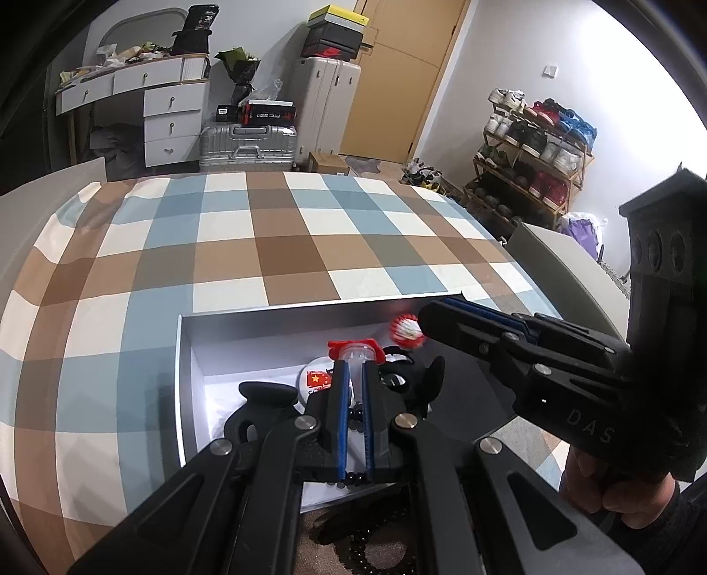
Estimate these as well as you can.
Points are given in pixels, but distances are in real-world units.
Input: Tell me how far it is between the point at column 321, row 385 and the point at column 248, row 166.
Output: About 50.4 in
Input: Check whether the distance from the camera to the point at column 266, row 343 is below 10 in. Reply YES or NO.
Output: YES
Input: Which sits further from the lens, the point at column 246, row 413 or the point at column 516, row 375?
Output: The point at column 246, row 413
